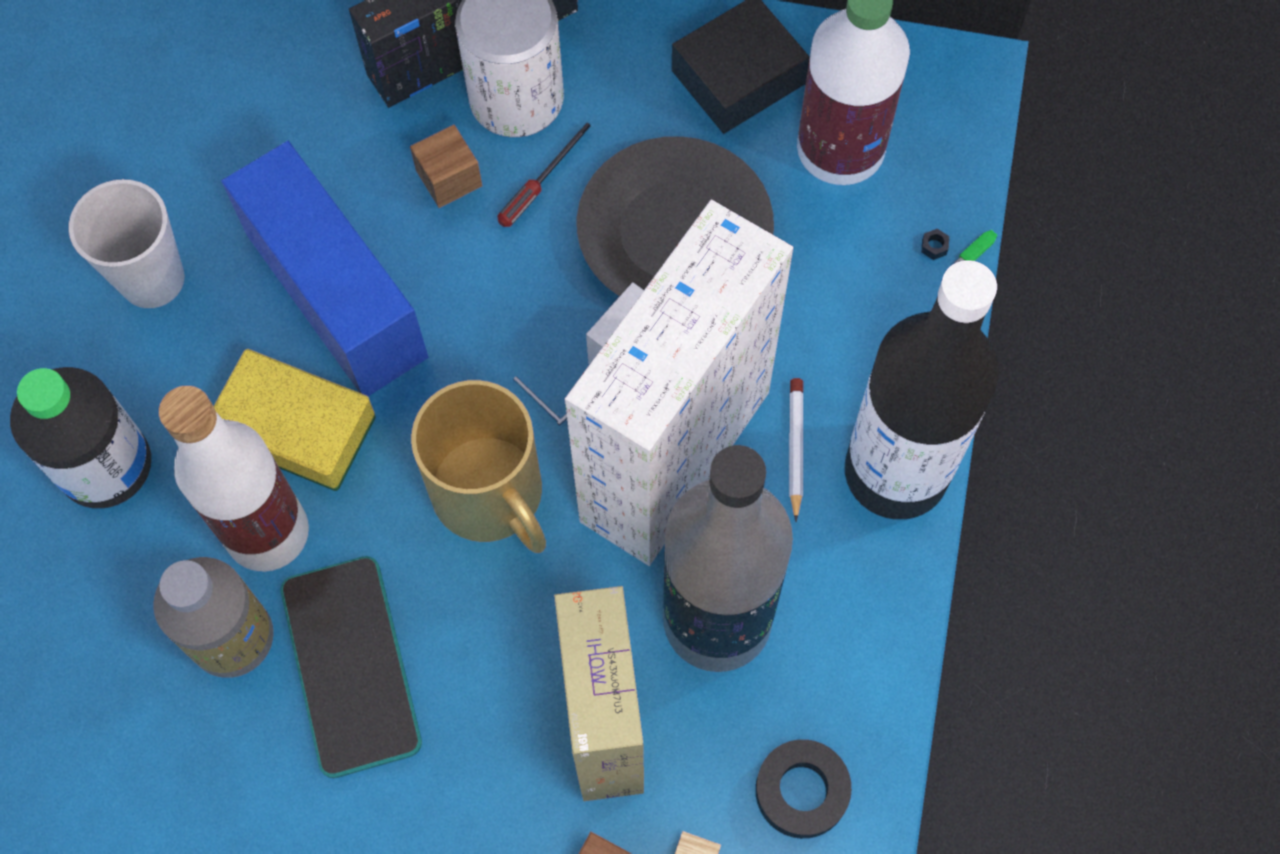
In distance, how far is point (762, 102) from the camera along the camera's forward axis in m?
1.335

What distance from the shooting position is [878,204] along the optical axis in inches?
51.84

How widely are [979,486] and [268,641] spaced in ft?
3.253

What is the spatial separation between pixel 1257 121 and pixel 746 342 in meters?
1.281

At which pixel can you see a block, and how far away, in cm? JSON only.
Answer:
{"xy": [446, 166], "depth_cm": 128.7}

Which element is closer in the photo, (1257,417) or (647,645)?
(647,645)

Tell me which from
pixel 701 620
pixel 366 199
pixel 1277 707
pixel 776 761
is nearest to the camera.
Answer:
pixel 701 620

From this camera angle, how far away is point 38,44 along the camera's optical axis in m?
1.373

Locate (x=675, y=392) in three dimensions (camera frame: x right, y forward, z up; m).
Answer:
(0.021, 1.009, 0.020)

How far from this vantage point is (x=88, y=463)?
45.52 inches

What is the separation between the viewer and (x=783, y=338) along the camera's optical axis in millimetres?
1276

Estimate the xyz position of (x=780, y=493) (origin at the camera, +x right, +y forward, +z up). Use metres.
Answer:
(0.101, 1.232, -0.048)

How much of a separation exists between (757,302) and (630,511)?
174 millimetres

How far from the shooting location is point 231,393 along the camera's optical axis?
1.222m

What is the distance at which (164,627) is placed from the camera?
3.613 ft

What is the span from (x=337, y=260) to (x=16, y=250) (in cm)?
28.0

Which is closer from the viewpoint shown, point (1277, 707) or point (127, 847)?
point (127, 847)

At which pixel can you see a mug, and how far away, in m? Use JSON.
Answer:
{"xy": [477, 455], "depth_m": 1.239}

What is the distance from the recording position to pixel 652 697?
3.867 feet
